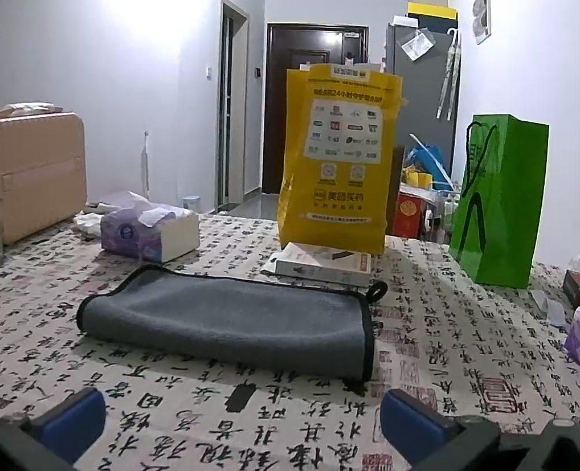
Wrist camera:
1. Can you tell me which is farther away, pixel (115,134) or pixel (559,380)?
In this photo, of pixel (115,134) and pixel (559,380), the more distant one is pixel (115,134).
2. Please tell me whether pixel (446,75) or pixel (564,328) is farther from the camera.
In this photo, of pixel (446,75) and pixel (564,328), the more distant one is pixel (446,75).
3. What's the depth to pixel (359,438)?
Along the camera's viewing axis, pixel (359,438) is 29.1 cm out.
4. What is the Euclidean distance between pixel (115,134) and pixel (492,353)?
The Euclidean distance from pixel (115,134) to pixel (492,353) measures 319.6 cm.
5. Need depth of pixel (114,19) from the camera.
Pixel (114,19) lies at roughly 282.8 cm from the camera.
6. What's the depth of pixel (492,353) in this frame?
Measured from the camera, pixel (492,353) is 42.3 cm away.
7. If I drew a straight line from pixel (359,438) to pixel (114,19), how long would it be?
The vector from pixel (359,438) to pixel (114,19) has a length of 345.3 cm.
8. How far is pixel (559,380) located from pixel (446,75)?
Measured in 3D, the distance from pixel (559,380) to pixel (446,75) is 305.8 cm.
